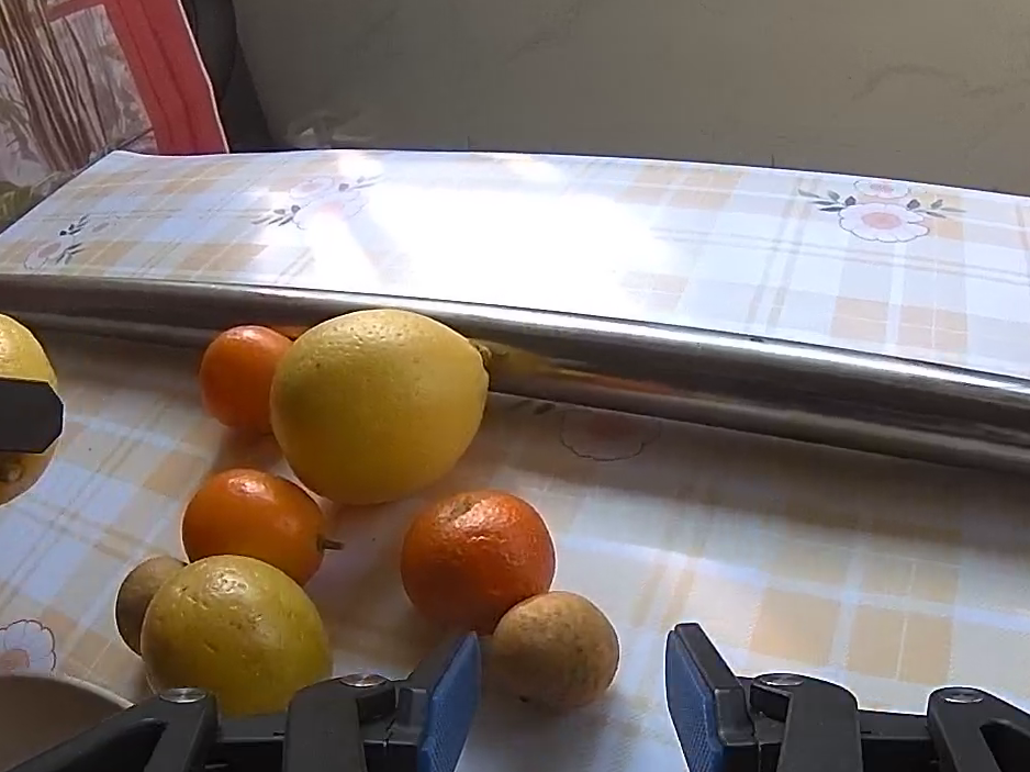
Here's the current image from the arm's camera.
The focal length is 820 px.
shallower of the long metal pipe and the brown round fruit located at (x=552, y=647)	The brown round fruit.
the brown round fruit located at (x=552, y=647) measured width	2.8 centimetres.
